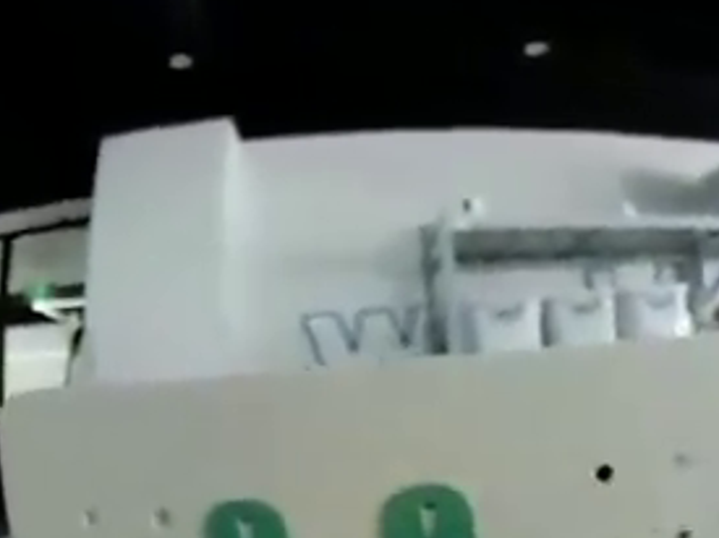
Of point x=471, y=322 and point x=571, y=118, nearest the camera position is point x=471, y=322.
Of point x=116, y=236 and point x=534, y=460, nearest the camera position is point x=534, y=460.
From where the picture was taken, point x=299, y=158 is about 2.83 meters away.
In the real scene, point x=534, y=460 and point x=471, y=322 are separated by 1.92 meters, point to point.
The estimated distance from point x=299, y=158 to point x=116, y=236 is 1.00 meters.
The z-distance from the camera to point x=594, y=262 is 2.66 meters.
